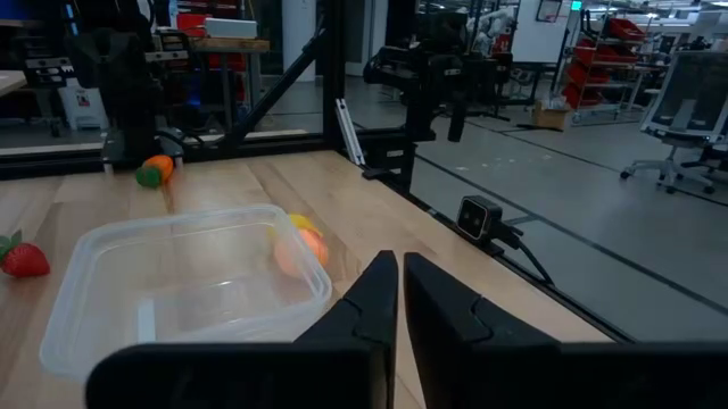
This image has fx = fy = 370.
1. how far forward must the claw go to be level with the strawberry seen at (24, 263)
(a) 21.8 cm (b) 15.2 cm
(a)
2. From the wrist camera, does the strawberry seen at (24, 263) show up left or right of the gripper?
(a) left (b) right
(a)
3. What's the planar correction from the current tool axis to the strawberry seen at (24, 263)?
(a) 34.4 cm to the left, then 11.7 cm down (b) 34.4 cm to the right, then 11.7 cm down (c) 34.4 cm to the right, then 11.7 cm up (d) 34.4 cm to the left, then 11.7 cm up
(a)
